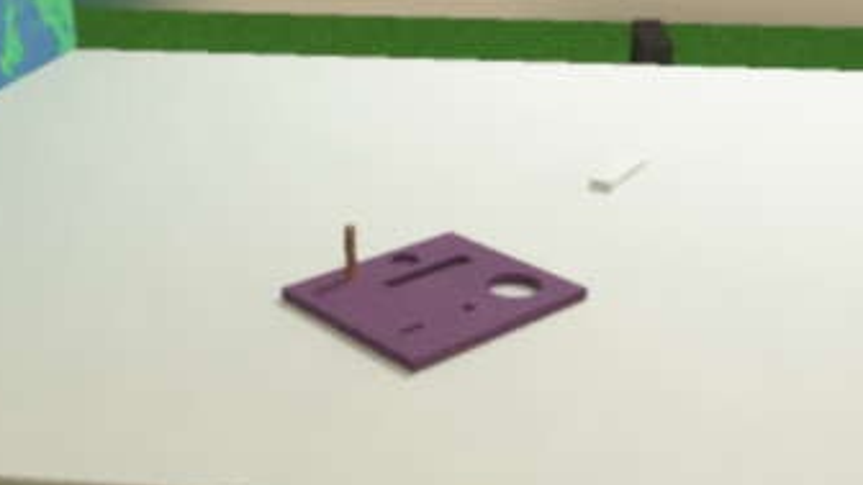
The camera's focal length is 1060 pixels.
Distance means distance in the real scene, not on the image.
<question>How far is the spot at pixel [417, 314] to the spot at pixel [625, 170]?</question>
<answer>361 millimeters</answer>
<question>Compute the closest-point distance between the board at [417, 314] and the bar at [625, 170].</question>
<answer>184 millimeters</answer>
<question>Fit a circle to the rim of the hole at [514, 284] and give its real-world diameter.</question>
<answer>41 millimeters</answer>
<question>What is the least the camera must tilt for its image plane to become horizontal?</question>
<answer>68°</answer>
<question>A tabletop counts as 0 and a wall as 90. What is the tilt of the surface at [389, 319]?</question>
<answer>0°</answer>
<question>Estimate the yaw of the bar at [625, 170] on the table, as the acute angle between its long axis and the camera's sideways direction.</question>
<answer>59°</answer>
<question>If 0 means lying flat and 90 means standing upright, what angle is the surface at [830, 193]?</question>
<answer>0°</answer>
